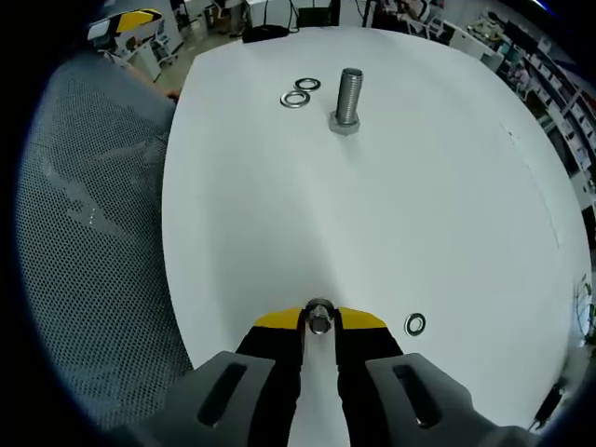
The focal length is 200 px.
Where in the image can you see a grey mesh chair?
(94, 261)

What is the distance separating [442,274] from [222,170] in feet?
0.740

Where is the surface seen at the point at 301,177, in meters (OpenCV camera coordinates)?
(-0.009, -0.039, 0.170)

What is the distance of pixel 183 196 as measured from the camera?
16.3cm

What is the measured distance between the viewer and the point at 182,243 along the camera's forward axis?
148 mm

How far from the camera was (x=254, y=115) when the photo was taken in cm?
19.9

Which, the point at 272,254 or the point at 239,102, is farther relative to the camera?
the point at 239,102

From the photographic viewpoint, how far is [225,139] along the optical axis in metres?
0.187

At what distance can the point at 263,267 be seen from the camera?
0.144m

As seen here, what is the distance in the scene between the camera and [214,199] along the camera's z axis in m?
0.162

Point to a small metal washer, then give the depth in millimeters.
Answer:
(319, 317), 115 millimeters

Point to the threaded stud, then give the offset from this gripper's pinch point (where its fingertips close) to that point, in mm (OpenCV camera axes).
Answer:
[349,98], offset (22, -165, 19)

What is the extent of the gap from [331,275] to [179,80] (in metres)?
2.704

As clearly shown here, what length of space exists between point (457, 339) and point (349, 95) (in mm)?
243

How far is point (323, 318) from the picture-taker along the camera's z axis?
11.4 centimetres

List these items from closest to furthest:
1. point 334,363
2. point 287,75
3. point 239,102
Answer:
point 334,363 → point 239,102 → point 287,75

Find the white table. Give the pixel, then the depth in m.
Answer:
(392, 205), 0.162 m

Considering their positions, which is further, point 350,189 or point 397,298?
point 350,189

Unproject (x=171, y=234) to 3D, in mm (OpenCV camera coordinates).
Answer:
(-132, 11, 151)

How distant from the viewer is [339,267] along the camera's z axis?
0.144 metres

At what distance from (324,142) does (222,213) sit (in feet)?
0.388
